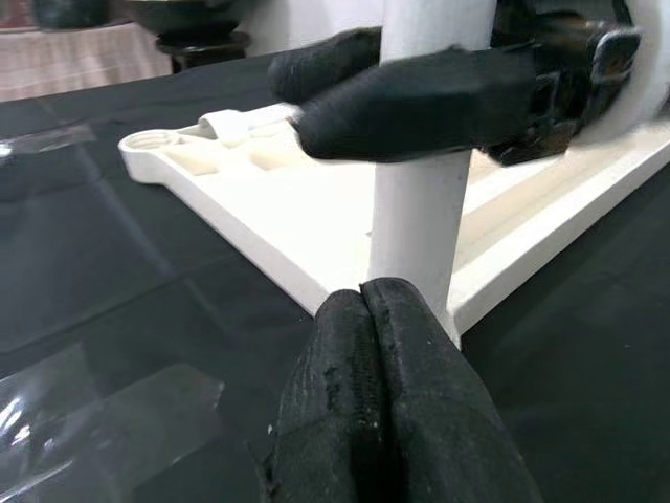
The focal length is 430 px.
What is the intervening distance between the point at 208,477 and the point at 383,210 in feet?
0.482

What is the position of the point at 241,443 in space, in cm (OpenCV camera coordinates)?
(-5.0, 9.3, 21.0)

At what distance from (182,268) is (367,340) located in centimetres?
27.2

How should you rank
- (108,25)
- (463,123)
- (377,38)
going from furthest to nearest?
(108,25), (377,38), (463,123)

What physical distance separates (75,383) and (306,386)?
0.227m

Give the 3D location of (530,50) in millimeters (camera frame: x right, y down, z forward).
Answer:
(53, -57, 119)

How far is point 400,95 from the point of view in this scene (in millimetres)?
101

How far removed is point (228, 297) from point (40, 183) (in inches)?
10.61

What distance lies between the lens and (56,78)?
117.5 cm

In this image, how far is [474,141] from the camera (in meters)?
0.117

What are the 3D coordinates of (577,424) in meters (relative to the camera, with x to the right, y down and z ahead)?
(0.124, 0.090, 0.226)

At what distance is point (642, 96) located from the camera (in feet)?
0.421

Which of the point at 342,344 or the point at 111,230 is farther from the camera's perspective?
the point at 111,230

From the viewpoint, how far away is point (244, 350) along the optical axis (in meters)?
0.256

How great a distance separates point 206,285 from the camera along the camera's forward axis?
0.990ft

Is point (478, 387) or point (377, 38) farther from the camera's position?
point (377, 38)

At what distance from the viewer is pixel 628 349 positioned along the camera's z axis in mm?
269

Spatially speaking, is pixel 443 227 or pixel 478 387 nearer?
pixel 478 387

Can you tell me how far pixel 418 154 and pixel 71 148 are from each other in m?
0.505

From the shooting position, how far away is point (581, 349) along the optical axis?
267 mm

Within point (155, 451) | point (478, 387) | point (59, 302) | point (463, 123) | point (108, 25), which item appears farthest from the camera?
point (108, 25)

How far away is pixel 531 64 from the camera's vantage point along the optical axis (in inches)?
4.58
